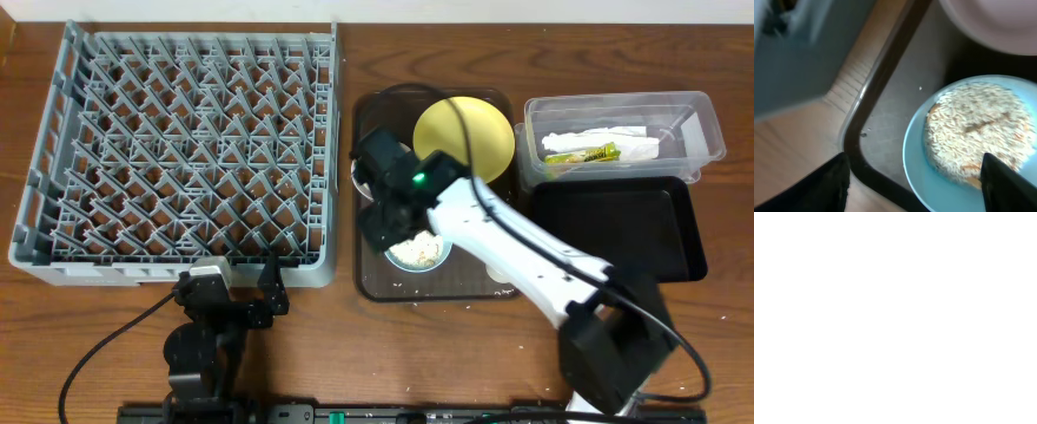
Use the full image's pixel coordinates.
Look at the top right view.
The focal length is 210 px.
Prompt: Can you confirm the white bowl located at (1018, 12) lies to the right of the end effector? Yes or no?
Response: yes

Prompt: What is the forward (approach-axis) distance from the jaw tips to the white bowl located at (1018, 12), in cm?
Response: 10.2 cm

